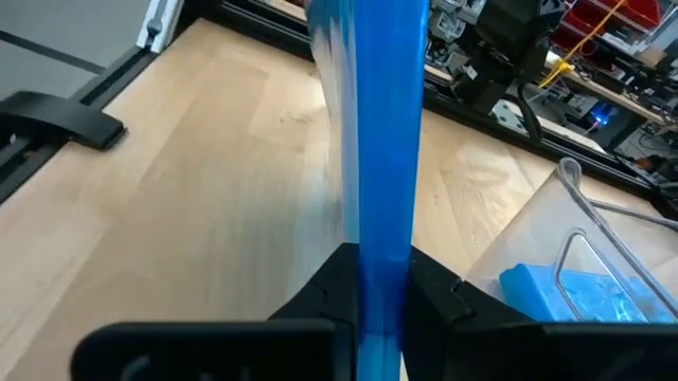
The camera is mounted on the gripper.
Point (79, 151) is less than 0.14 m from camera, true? no
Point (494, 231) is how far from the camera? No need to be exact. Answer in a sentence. Seen from the camera, point (494, 231) lies at a depth of 0.31 m.
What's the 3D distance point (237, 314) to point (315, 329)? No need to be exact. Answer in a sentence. Between point (237, 314) and point (315, 329), the distance is 0.15 m.
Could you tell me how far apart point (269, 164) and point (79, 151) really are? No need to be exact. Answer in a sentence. In the real scene, point (269, 164) and point (79, 151) are separated by 0.11 m, point to point.
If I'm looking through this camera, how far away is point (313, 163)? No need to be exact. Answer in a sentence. From where the picture was taken, point (313, 163) is about 0.27 m away.
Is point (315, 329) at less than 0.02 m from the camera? no
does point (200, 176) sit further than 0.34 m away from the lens no
